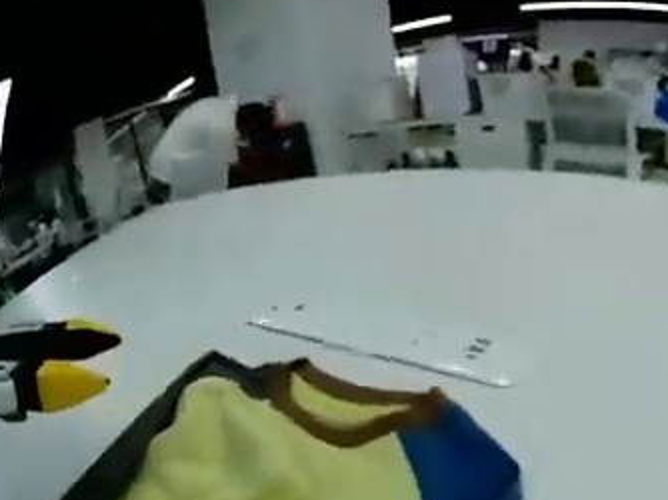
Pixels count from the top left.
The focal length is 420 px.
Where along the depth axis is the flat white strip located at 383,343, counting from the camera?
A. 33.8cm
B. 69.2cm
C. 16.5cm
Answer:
A
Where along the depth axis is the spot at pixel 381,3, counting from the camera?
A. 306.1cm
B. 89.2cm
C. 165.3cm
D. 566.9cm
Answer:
A
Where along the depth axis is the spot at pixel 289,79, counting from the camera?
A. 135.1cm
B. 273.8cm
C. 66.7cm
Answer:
B
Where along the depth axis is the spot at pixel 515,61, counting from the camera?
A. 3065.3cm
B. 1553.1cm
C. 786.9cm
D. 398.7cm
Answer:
D
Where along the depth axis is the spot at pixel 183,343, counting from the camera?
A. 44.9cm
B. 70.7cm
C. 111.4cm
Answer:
A
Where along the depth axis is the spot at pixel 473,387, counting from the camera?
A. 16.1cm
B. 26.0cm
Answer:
B
